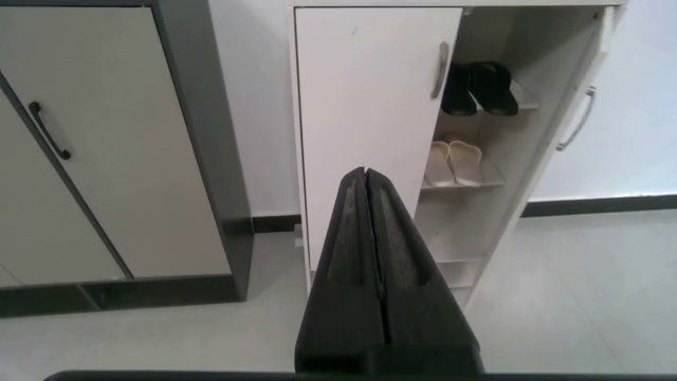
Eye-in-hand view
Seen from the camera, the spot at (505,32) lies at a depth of 0.89 m.
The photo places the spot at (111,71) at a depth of 0.57 m.
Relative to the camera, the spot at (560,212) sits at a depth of 1.38 m.
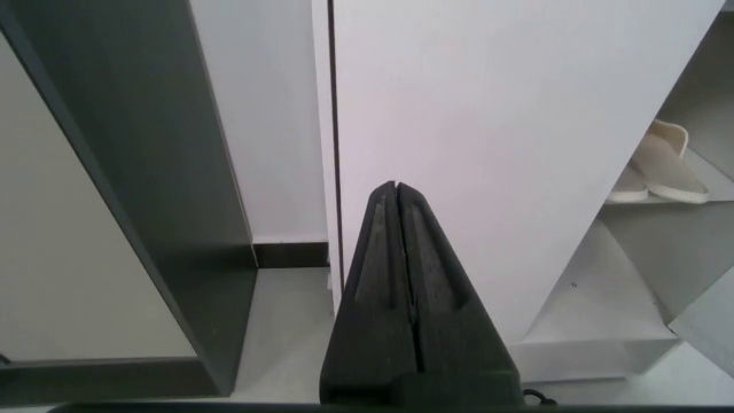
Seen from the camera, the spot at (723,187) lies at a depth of 0.50 m.
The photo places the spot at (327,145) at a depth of 0.32 m.
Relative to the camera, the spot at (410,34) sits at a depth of 0.26 m.
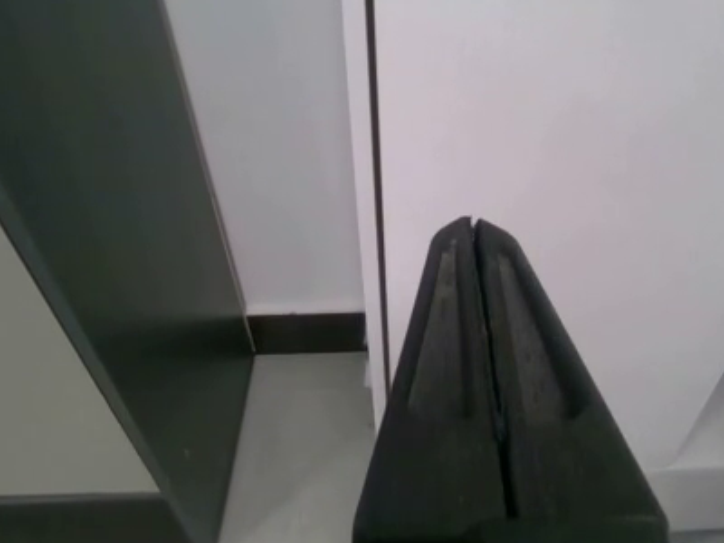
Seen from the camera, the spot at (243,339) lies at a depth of 0.83 m.
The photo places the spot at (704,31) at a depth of 0.27 m.
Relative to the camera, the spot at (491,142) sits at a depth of 0.31 m.
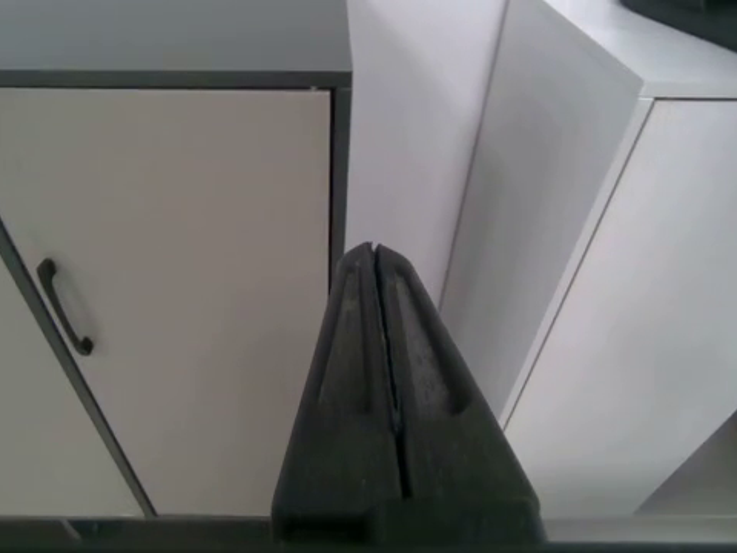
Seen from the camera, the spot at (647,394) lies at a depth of 0.59 m.
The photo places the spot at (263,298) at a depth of 0.44 m.
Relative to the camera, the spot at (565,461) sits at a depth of 0.69 m.
